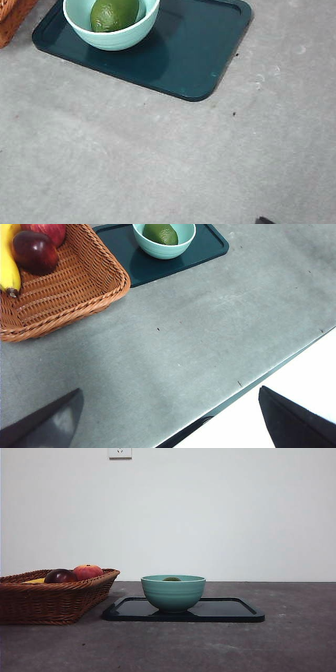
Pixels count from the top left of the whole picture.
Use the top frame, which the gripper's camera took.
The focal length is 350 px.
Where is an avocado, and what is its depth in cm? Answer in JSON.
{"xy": [113, 7], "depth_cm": 41.9}
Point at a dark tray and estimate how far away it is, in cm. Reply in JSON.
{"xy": [197, 44], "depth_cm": 44.7}
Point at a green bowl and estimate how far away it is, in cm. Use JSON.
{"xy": [96, 33], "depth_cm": 40.3}
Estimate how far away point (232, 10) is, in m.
0.464
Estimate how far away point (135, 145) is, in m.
0.398
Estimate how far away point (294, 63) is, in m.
0.416
